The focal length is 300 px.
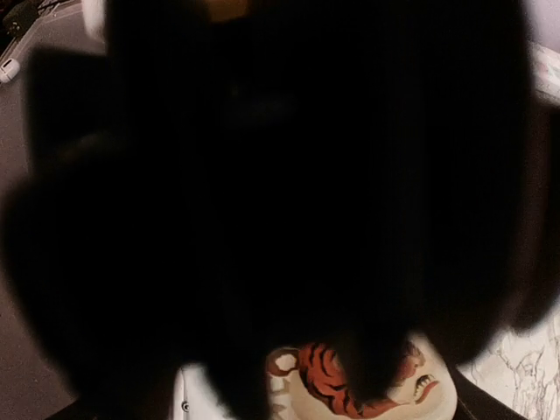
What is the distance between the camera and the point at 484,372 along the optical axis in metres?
0.20

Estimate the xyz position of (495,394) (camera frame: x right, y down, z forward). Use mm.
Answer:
(204, 171, 186)

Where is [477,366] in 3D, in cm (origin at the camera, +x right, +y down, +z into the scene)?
(18.1, 14.0, 19.9)

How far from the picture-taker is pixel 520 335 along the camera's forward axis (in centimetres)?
20.4

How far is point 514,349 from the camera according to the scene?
0.657 ft

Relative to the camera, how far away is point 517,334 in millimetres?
205

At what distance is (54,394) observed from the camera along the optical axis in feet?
0.62

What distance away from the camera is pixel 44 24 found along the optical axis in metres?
0.41

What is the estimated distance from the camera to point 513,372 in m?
0.19

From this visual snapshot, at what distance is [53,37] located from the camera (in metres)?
0.38

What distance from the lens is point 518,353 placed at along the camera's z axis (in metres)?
0.20
